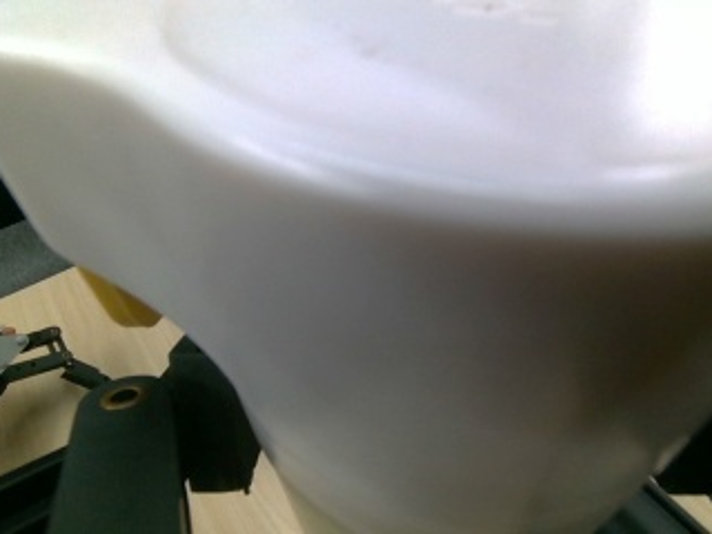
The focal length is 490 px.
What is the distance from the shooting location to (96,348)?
1.478ft

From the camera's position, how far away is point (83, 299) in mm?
489

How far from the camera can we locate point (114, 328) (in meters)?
0.464

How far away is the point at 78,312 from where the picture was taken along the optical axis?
47.8 cm

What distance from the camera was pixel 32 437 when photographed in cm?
39.5

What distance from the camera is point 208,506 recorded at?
350mm

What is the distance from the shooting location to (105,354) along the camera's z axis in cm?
44.5
